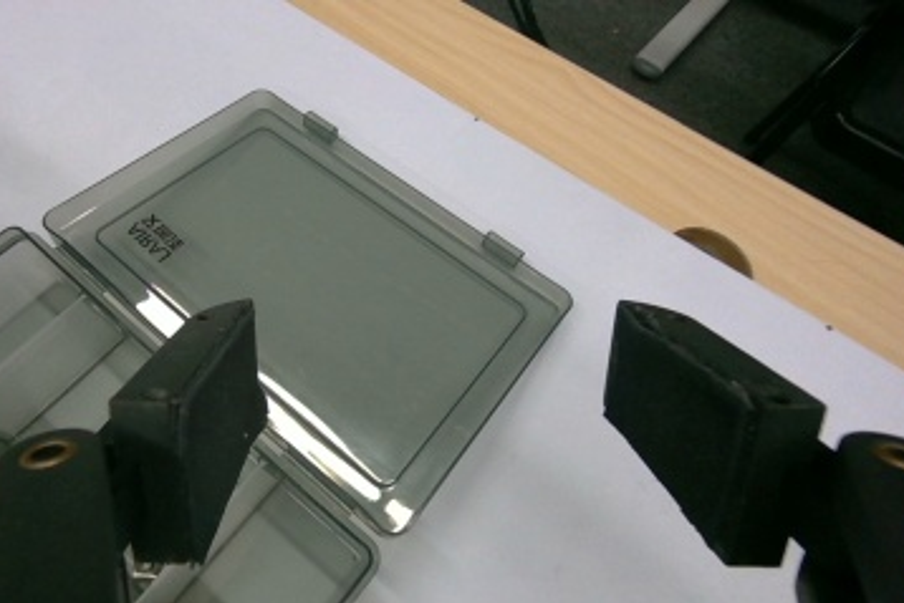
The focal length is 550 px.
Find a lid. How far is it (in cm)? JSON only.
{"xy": [253, 213], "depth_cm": 27.1}
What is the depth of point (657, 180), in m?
0.320
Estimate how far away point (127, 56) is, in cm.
31.9
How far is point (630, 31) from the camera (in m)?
1.274
